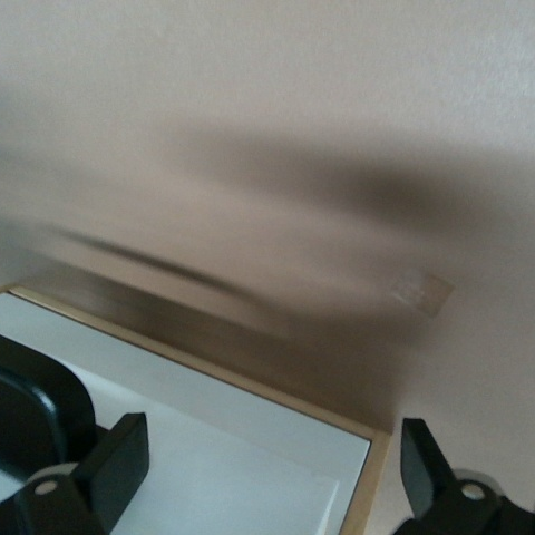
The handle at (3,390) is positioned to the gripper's left.
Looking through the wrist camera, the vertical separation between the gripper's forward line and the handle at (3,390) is 0.8 centimetres up.
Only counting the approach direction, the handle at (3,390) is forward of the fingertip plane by 1.6 centimetres.
